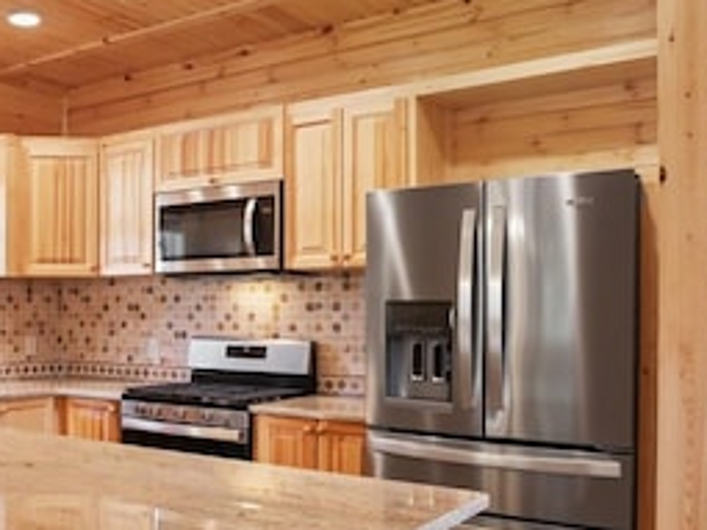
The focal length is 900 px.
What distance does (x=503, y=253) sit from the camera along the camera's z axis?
323 centimetres

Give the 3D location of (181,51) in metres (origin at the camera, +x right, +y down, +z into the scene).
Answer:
(-0.94, -1.16, 4.77)

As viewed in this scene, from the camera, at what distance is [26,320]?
508cm

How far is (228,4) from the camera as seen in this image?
4.13 m

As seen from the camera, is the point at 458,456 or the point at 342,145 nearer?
the point at 458,456

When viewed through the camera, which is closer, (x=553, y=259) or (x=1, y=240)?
(x=553, y=259)

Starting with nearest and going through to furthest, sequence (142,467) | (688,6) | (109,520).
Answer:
(109,520) < (142,467) < (688,6)

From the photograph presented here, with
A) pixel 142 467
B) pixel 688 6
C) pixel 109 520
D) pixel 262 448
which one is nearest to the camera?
pixel 109 520

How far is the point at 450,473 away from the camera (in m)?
3.26

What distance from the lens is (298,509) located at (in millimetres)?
1885

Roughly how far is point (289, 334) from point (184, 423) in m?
0.79

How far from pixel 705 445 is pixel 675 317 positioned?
0.38 metres

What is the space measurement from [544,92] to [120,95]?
8.19 ft

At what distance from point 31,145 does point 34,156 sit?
0.06m

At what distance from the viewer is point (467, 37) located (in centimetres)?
421

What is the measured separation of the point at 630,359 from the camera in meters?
3.05

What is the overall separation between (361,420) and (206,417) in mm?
759

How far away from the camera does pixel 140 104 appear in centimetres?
513

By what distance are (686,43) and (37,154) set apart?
3.22 meters

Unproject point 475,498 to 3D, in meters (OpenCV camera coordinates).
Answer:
(0.25, 0.51, 2.04)

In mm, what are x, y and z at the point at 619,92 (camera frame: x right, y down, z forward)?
(1024, -686, 3896)

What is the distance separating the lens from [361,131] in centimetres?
396
